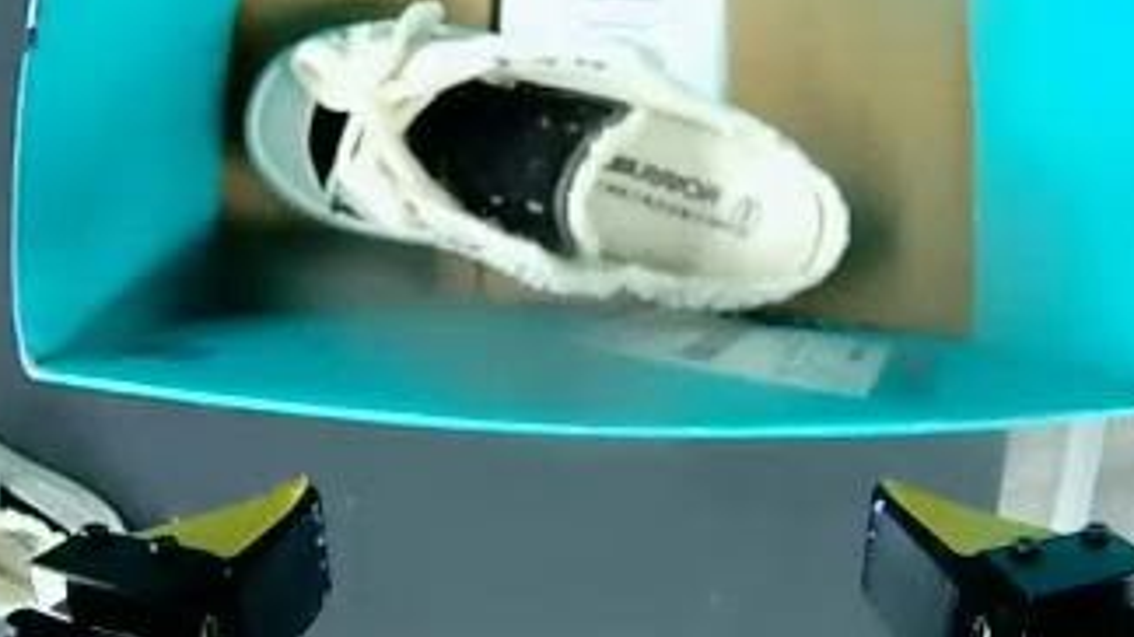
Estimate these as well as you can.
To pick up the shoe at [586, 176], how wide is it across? ~0.083 meters
